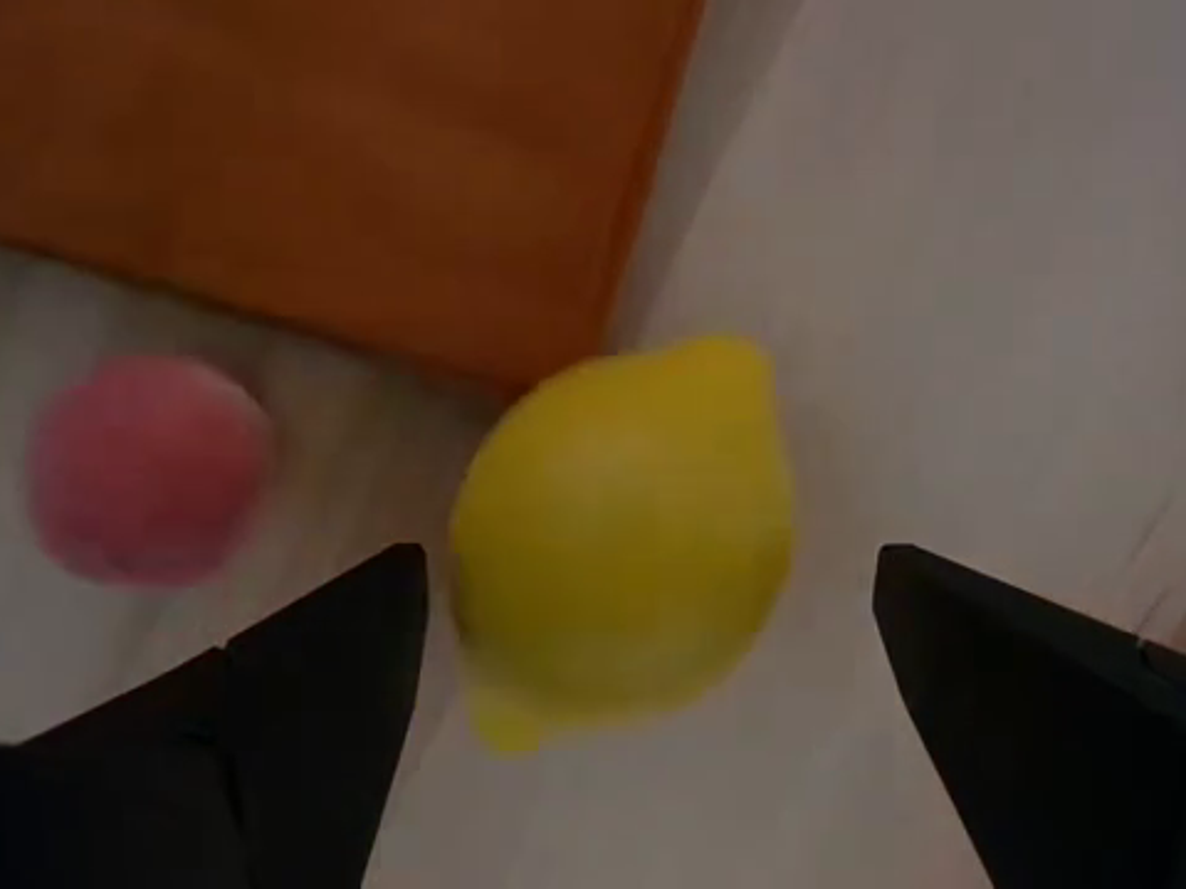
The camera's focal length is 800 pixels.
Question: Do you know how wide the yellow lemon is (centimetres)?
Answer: About 3.9 centimeters.

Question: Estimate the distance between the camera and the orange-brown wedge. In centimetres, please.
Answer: About 10.4 centimeters.

